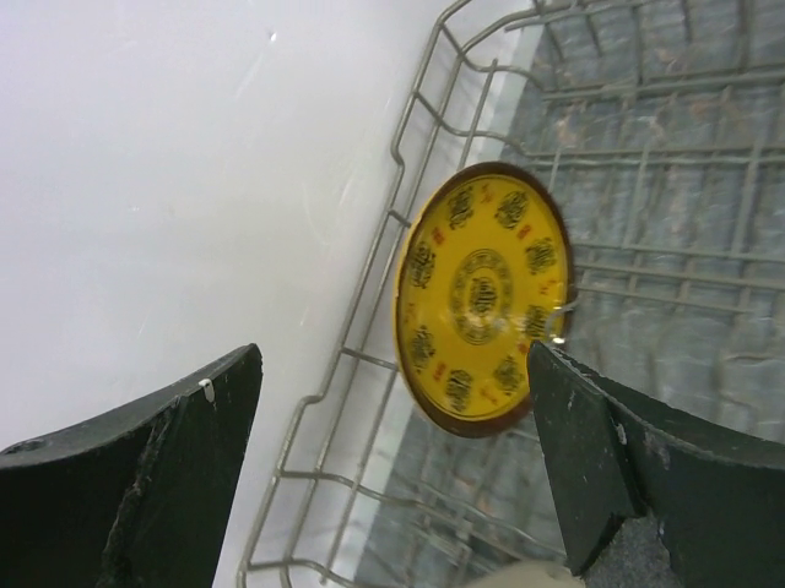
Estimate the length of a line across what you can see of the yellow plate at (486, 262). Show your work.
Actual size ≈ 14.6 cm
Opposite edges: (432, 420), (524, 171)
Size in the image = sqrt((524 - 432)^2 + (420 - 171)^2) = 265 px
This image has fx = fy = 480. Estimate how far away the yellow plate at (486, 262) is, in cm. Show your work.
Depth = focal length * actual size / size in the image = 480 * 14.6 / 265 = 26.4 cm
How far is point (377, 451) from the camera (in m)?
0.353
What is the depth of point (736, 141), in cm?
29.1
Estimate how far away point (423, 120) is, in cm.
35.6
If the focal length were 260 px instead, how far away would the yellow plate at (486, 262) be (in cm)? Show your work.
Depth = focal length * actual size / size in the image = 260 * 14.6 / 265 = 14.3 cm
